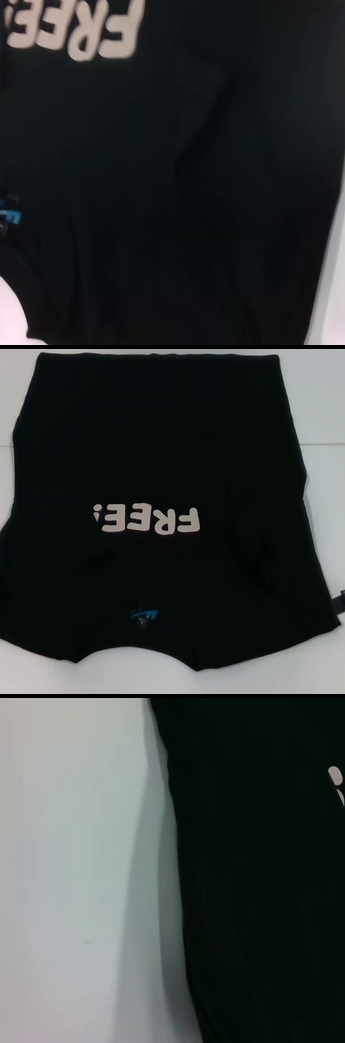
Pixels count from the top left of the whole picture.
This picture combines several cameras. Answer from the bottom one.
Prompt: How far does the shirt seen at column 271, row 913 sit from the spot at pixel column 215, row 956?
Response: about 1.7 inches

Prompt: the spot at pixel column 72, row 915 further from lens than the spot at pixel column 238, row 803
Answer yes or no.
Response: no

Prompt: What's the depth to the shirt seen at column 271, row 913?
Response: about 9.3 inches

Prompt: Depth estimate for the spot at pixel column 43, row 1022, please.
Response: about 7.1 inches

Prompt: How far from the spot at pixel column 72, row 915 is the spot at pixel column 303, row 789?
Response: about 6.4 inches

